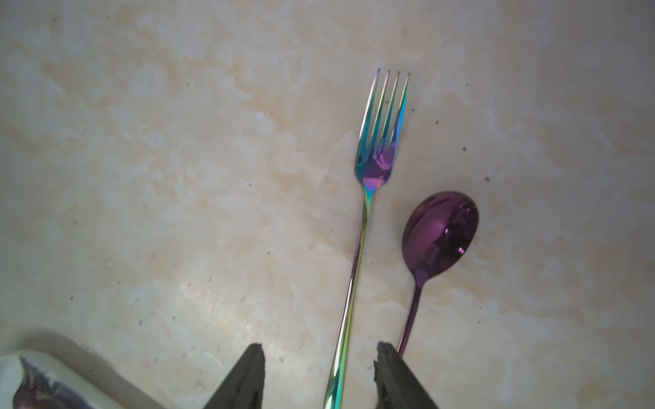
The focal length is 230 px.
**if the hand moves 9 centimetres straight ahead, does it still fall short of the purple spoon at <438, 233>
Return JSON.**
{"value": false}

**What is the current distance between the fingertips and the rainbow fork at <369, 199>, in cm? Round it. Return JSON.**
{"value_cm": 8}

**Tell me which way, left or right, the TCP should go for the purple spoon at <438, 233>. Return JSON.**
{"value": "right"}

